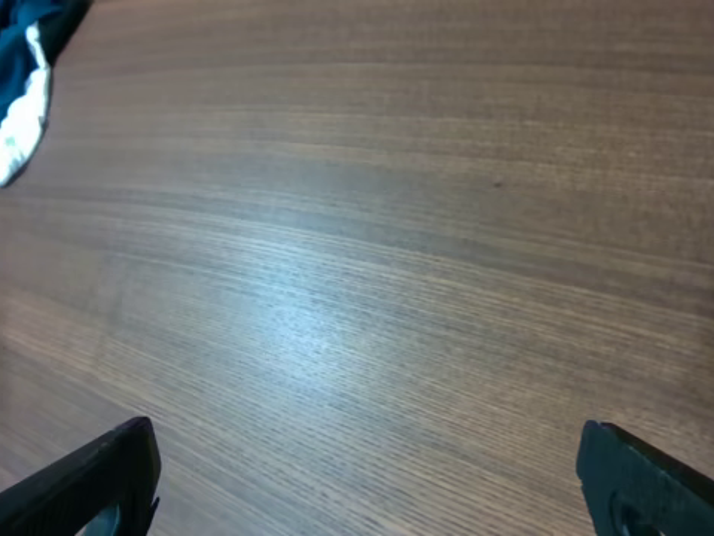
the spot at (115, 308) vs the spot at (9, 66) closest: spot at (115, 308)
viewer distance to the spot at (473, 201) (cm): 28.0
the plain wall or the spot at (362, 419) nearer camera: can't see any plain wall
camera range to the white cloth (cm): 53.3
